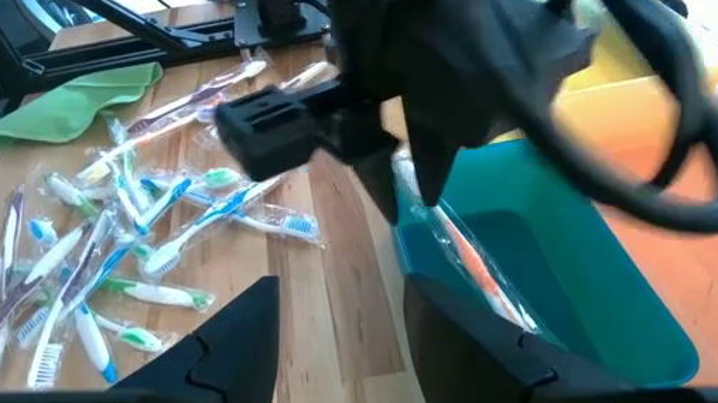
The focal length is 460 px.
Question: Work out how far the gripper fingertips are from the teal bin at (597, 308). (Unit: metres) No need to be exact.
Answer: It's 0.25 metres.

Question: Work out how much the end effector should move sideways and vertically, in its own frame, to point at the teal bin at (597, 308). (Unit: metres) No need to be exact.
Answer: It's 0.17 metres right and 0.10 metres down.

